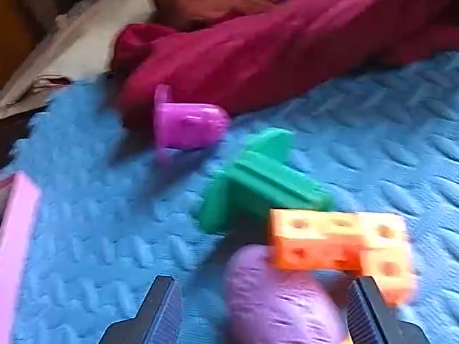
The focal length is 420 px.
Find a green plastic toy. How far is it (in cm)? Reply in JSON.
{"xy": [259, 186], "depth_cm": 20.9}
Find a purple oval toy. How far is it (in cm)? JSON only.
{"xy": [278, 328], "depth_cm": 16.2}
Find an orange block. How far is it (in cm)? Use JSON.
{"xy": [339, 251], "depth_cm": 18.0}
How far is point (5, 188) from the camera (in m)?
0.326
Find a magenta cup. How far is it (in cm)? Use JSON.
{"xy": [184, 122], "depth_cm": 27.7}
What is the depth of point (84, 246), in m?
0.277
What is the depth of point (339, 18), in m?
0.266
